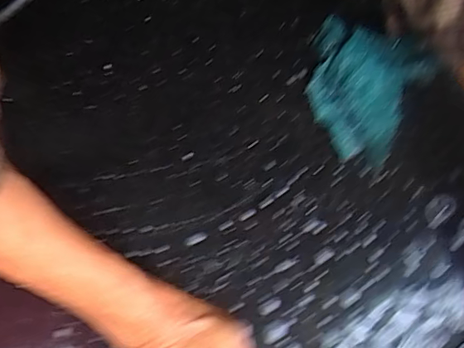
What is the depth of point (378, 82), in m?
0.421
